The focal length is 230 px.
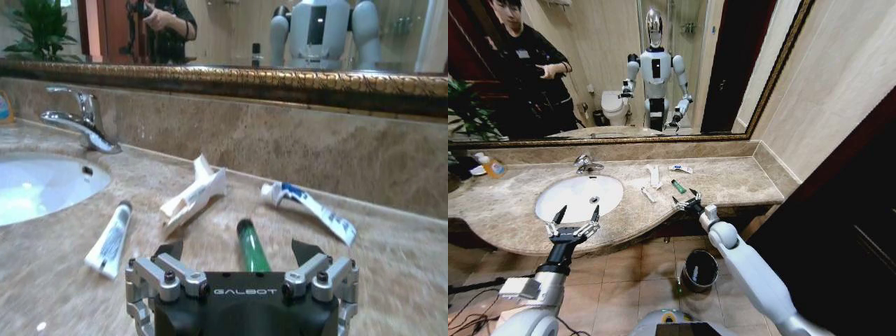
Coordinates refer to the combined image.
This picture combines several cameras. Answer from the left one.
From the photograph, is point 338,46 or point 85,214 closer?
point 85,214

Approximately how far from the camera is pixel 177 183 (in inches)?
18.45

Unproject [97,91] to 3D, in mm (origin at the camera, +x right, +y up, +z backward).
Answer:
(-410, 195, -722)

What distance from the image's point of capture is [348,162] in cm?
43.2

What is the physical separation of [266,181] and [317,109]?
5.91 inches

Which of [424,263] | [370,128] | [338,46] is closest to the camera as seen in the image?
[424,263]

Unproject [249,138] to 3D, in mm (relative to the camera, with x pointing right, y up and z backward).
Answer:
(54, 59, -514)

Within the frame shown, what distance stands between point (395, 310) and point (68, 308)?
31.3 centimetres

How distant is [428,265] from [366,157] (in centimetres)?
17.0

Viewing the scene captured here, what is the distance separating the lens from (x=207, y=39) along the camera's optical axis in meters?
2.501

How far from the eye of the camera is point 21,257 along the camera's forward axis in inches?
10.15

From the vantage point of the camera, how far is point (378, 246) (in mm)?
318

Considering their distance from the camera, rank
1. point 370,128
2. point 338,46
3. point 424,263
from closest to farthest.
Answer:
1. point 424,263
2. point 370,128
3. point 338,46

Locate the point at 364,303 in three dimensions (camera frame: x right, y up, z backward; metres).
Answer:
(0.143, -0.100, -0.232)

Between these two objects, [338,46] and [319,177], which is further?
[338,46]

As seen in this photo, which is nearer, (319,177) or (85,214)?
(85,214)

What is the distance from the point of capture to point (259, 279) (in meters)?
0.130

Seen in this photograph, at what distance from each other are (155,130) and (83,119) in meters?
0.184

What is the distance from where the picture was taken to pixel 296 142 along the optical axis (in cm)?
47.0

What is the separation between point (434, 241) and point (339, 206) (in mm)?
132

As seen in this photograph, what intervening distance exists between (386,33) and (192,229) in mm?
2853

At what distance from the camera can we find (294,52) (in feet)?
3.925

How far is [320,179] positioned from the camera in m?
0.459
